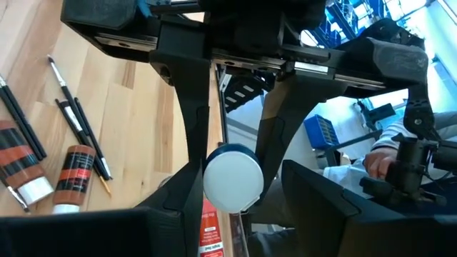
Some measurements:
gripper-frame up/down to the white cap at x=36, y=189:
down 4 in
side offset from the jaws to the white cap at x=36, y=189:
left 9 in
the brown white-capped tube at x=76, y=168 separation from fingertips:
11 in
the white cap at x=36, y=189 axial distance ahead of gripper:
5 in
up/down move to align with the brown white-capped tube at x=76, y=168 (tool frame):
down 4 in
